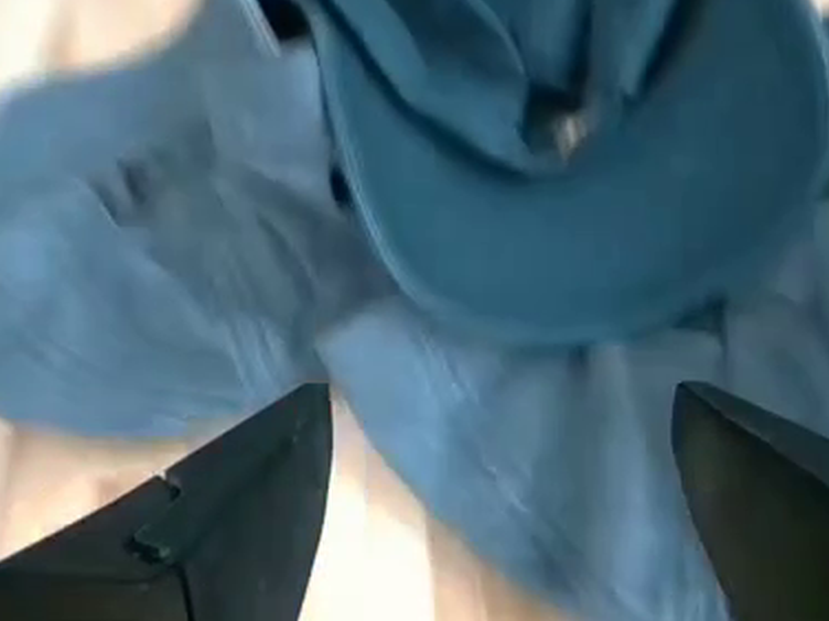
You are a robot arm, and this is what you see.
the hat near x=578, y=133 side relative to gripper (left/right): right
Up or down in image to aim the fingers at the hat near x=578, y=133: up
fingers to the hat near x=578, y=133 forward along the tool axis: 17.7 centimetres
